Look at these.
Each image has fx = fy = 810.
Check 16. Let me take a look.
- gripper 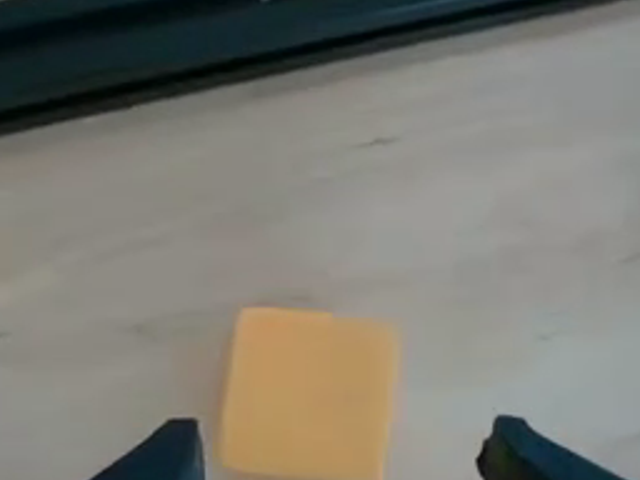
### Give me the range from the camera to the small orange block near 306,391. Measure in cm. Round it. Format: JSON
{"result_cm": 15}

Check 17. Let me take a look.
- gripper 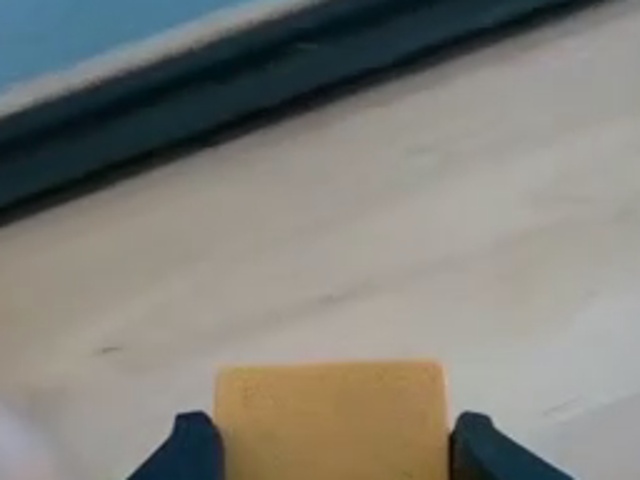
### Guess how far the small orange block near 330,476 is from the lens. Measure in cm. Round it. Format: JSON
{"result_cm": 10}

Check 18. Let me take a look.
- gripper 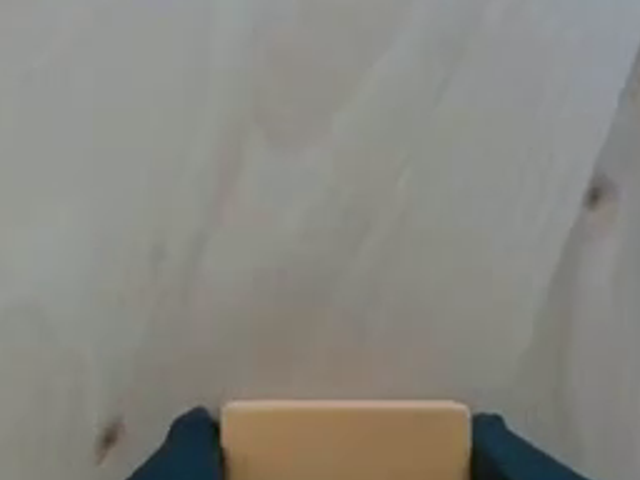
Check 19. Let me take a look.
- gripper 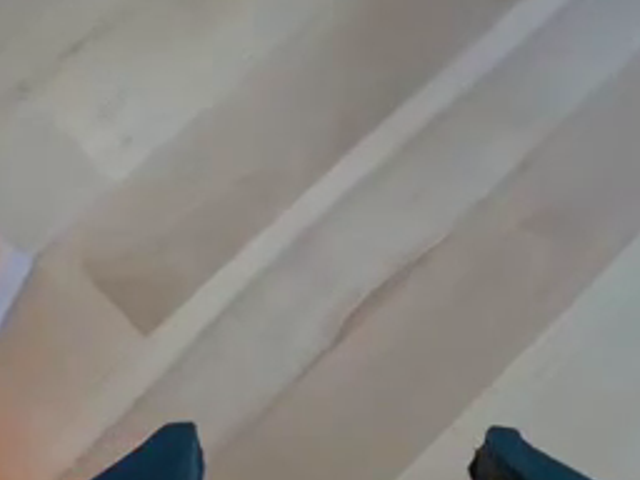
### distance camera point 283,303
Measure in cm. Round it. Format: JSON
{"result_cm": 29}

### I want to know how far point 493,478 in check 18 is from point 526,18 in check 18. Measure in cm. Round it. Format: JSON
{"result_cm": 5}

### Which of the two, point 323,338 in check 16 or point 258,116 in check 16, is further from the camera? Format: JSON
{"result": "point 258,116 in check 16"}

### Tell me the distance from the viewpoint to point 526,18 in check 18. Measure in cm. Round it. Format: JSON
{"result_cm": 10}

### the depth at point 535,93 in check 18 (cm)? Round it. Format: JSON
{"result_cm": 10}

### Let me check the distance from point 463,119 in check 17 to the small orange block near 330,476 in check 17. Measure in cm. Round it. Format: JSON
{"result_cm": 15}

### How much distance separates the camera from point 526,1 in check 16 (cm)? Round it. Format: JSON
{"result_cm": 20}

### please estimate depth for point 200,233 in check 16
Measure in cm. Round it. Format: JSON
{"result_cm": 18}

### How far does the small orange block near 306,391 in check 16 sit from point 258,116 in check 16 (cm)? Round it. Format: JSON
{"result_cm": 7}

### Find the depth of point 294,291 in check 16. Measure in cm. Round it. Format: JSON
{"result_cm": 18}

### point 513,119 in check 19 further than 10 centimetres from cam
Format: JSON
{"result": true}

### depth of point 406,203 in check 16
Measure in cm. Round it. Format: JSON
{"result_cm": 19}

